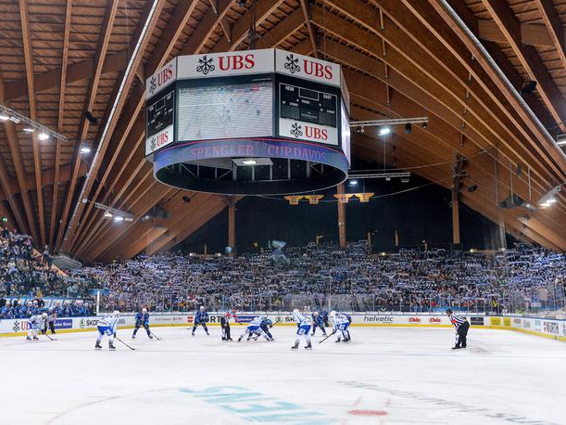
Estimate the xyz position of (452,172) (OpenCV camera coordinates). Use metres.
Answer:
(12.04, -2.86, 40.44)

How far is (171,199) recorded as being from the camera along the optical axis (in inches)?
1711

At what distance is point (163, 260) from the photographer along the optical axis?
48005mm

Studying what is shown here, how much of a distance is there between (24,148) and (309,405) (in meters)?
26.6

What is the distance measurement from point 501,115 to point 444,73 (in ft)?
10.7

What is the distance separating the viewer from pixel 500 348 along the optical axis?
19.3 m

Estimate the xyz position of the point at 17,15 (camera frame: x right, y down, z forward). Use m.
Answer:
(-9.36, -6.93, 19.96)

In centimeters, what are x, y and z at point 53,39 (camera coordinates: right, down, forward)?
(-866, -651, 2137)

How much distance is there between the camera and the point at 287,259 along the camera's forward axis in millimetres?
46722

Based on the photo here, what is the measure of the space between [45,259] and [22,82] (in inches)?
616

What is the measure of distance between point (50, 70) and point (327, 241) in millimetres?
30125

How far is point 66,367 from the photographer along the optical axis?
525 inches

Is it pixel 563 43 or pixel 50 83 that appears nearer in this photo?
pixel 563 43

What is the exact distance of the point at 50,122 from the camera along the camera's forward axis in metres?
27.3

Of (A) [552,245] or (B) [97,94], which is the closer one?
(B) [97,94]

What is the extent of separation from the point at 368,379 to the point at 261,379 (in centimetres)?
205

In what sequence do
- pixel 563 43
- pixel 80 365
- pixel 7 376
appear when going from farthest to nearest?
pixel 563 43 > pixel 80 365 > pixel 7 376

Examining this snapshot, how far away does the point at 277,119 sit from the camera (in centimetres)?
1533

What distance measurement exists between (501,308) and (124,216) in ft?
77.9

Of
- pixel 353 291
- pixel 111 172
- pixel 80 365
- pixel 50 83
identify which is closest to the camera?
pixel 80 365

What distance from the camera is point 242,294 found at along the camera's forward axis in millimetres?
38266

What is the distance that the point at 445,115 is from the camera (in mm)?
27186

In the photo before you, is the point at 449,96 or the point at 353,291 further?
the point at 353,291
